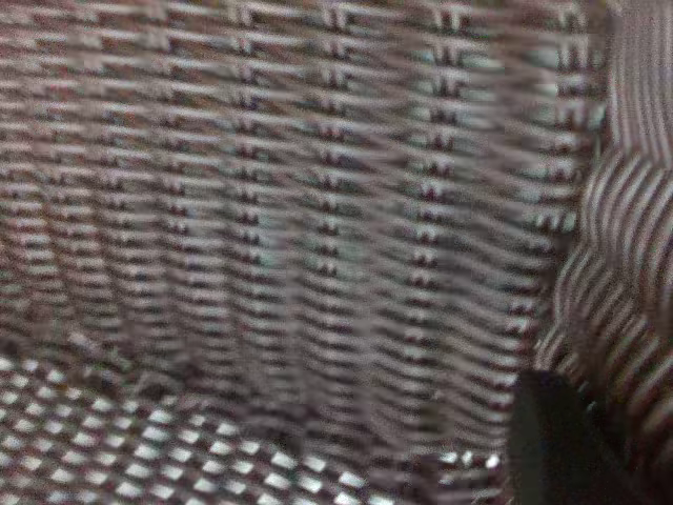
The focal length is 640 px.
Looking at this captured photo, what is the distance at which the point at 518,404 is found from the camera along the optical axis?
123mm

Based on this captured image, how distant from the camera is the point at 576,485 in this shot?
0.09 metres

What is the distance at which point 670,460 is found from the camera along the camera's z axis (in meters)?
0.11

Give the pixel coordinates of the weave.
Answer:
(294, 231)

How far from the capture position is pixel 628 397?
12.1 cm

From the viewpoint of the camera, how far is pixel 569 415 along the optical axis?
105mm

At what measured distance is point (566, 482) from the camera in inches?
3.44

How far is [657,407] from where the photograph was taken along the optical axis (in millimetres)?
112

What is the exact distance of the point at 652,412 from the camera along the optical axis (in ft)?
0.37
